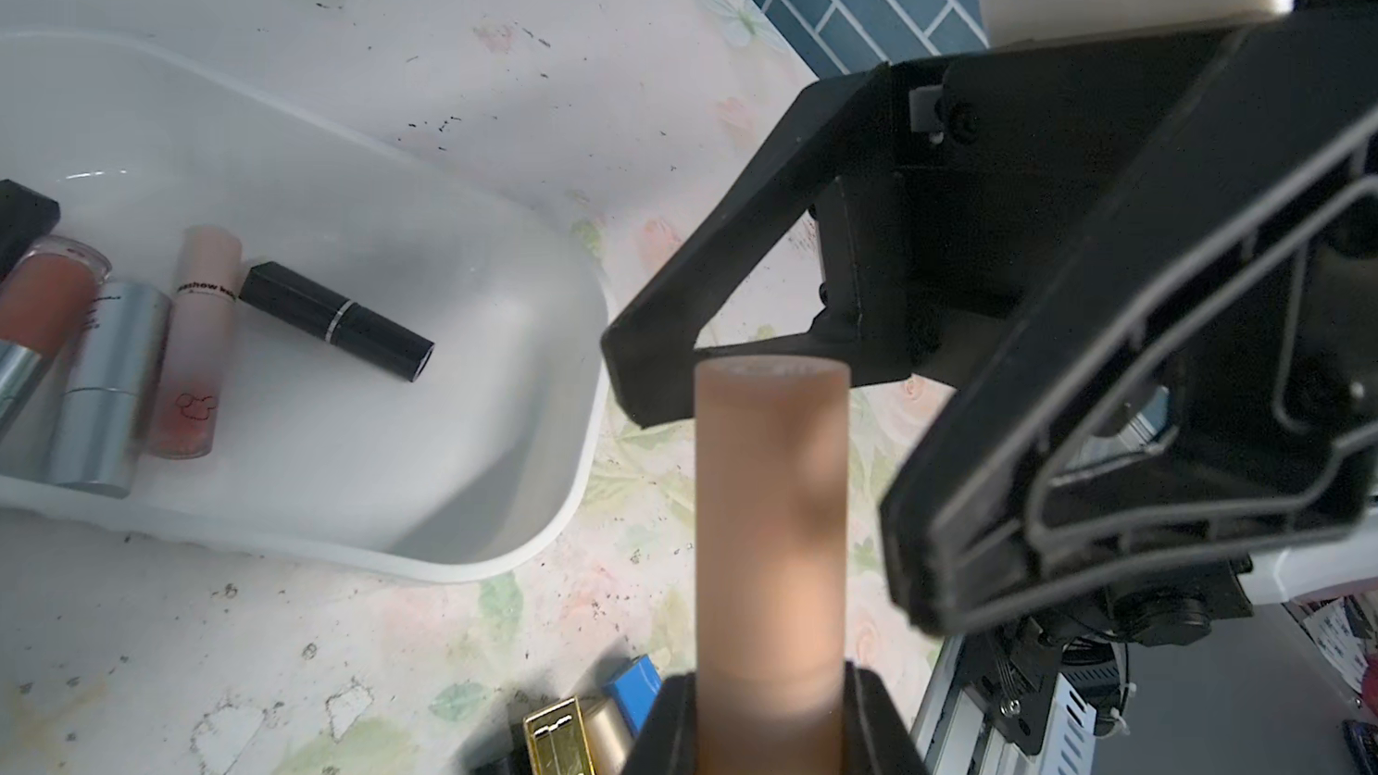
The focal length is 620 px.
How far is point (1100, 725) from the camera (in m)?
0.443
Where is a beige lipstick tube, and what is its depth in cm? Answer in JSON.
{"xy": [771, 730], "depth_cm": 7.6}
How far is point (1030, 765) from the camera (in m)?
0.397
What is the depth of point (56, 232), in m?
0.245
